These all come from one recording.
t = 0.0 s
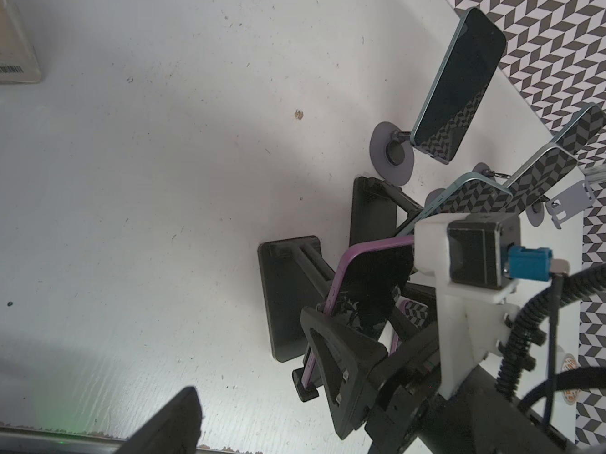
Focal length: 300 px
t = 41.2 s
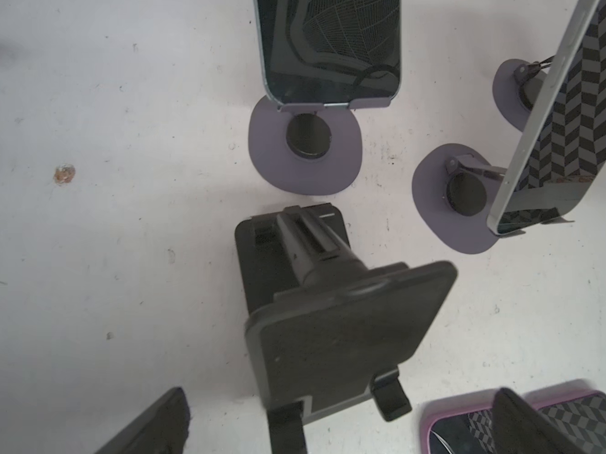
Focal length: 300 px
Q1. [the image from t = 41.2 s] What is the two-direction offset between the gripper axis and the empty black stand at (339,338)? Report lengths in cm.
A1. Right by 0.4 cm, up by 0.7 cm

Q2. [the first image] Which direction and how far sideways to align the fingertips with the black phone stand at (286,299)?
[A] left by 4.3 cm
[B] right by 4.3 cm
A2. A

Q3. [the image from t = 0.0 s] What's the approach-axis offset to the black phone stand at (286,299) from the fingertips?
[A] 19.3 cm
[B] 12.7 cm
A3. A

